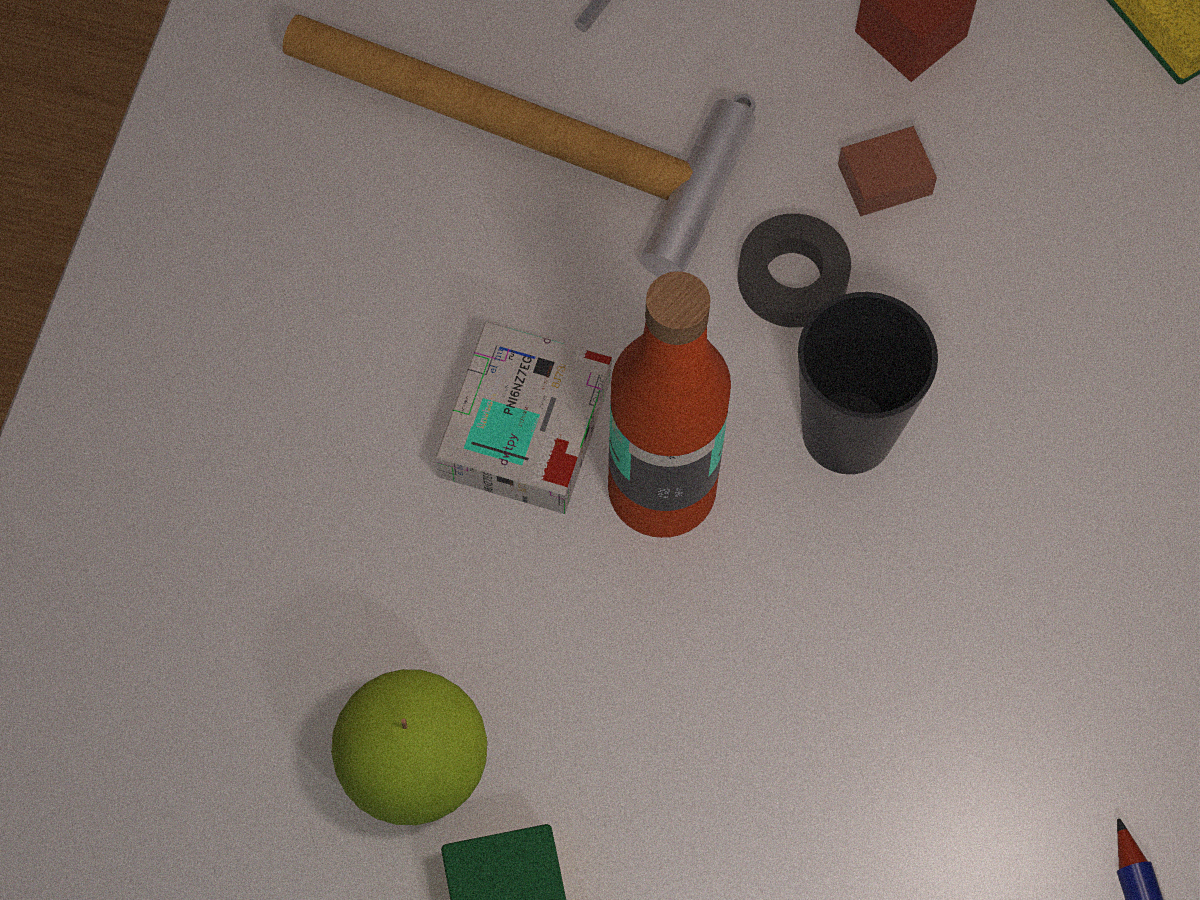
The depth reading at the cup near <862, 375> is 1.35 m.
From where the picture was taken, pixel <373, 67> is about 1.42 m away.
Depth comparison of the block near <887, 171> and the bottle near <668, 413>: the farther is the block.
